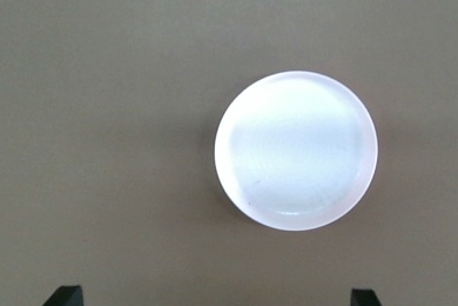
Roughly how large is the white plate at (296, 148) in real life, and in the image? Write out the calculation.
True size ≈ 18.4 cm
Edges: (239, 208), (353, 94)
Size in pixels = √((353 − 239)² + (208 − 94)²) = 161 px
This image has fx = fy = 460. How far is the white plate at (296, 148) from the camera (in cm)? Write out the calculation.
Depth = focal length × true size / size in pixels = 460 × 18.4 / 161 = 52.6 cm
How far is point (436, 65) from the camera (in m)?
0.516
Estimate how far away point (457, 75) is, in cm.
51.8
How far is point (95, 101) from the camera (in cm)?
53.0
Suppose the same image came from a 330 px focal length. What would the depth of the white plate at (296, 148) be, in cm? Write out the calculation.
Depth = focal length × true size / size in pixels = 330 × 18.4 / 161 = 37.7 cm
